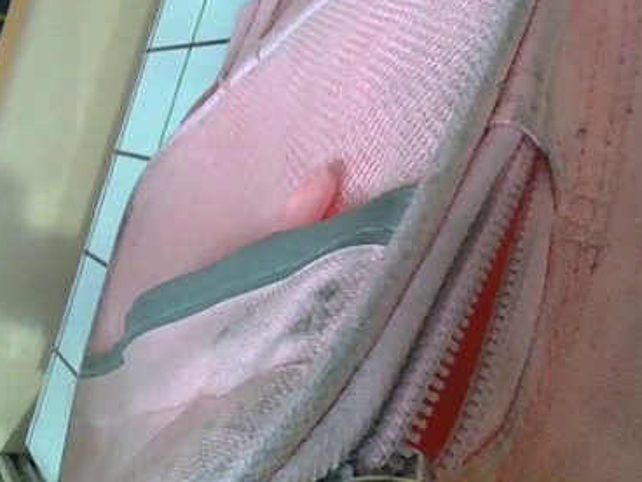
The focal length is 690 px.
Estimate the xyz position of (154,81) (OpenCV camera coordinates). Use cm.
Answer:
(-14.9, -14.3, 64.6)

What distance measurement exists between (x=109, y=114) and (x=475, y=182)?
68.6cm

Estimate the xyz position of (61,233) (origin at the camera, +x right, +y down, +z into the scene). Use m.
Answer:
(-0.268, -0.007, 0.737)

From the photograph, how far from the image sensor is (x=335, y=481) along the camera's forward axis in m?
0.074

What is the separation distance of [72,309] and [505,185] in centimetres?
63.3

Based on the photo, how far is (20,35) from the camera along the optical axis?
692 mm

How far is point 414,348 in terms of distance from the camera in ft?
0.264

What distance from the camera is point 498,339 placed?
0.288 feet

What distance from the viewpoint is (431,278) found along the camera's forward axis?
3.22 inches

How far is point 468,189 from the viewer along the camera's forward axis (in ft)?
0.285

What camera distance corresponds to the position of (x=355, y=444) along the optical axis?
7.5 cm

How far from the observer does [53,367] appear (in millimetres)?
670

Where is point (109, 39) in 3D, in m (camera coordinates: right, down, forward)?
(-0.214, -0.203, 0.731)

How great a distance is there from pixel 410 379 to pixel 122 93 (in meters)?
0.681

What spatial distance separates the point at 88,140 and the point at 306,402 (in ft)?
2.332

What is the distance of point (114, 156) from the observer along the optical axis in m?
0.685

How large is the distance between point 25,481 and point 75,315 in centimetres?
18.3

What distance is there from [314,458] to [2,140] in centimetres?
70.4
